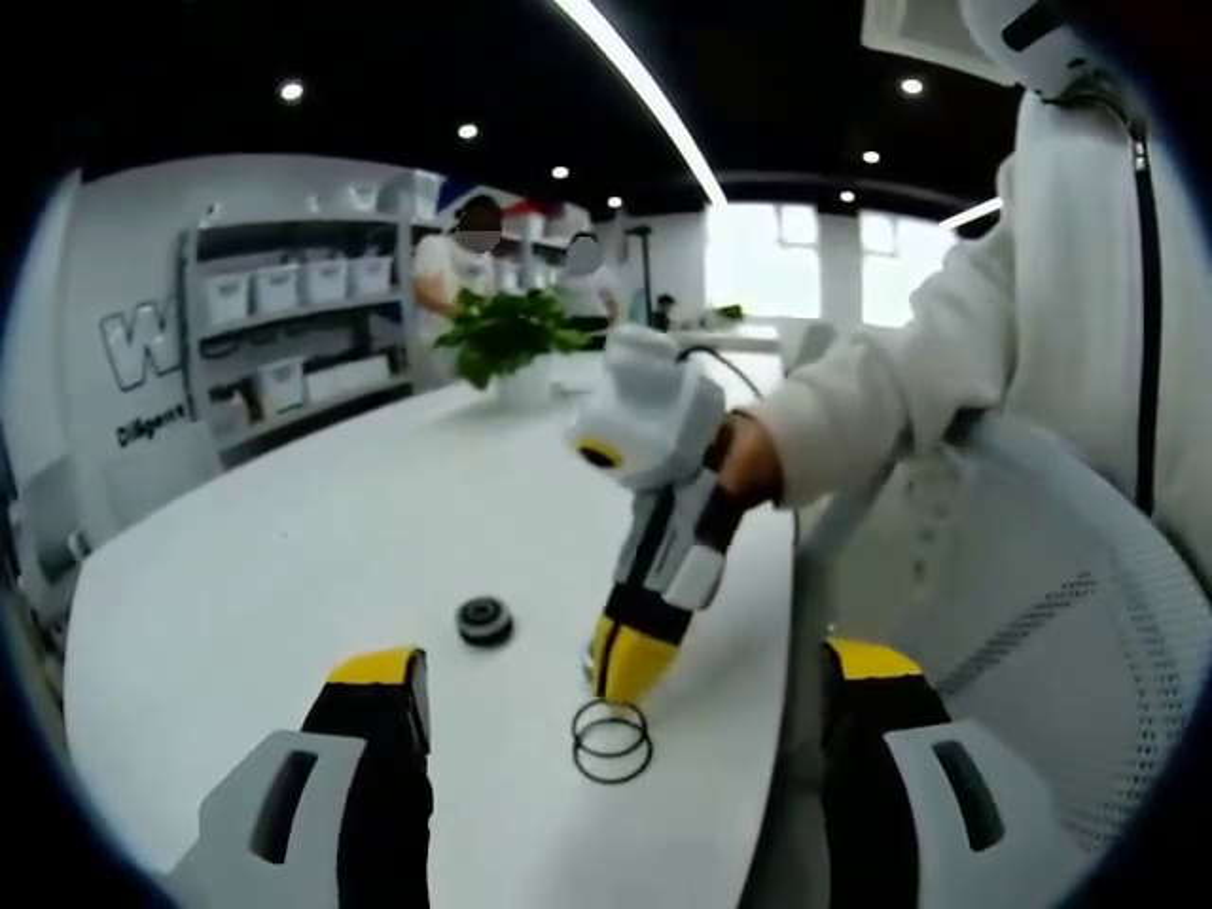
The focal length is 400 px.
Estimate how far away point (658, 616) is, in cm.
18.7
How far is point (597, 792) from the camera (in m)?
0.16
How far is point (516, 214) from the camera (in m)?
3.48
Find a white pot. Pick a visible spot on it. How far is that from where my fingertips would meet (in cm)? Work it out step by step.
Where the fingertips would meet: at (627, 652), depth ≈ 11.6 cm
White pot: at (523, 389), depth ≈ 91.5 cm
Forward = object depth - fingertip depth = 91.5 - 11.6 = 79.9 cm
Right of the fingertips ≈ -22.1 cm
Down from the fingertips ≈ -23.5 cm
Straight-line distance = √(forward² + right² + down²) = √(79.9² + (-22.1)² + (-23.5)²) = 86.2 cm
